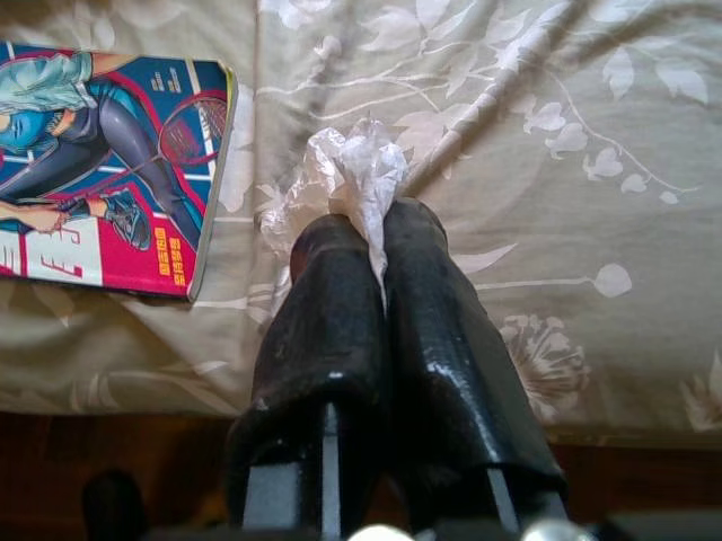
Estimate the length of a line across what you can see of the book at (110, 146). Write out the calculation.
Real size ≈ 13.0 cm
Edges: (97, 286), (119, 56)
Size in the image = sqrt((119 - 97)^2 + (286 - 56)^2) = 231 px
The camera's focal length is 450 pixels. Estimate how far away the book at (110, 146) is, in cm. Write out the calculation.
Distance = focal length * real size / size in the image = 450 * 13.0 / 231 = 25.3 cm
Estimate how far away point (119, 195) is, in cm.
23.9
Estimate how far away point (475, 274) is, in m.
0.250
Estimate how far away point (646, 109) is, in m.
0.272
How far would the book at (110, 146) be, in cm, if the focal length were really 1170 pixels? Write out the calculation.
Distance = focal length * real size / size in the image = 1170 * 13.0 / 231 = 65.8 cm
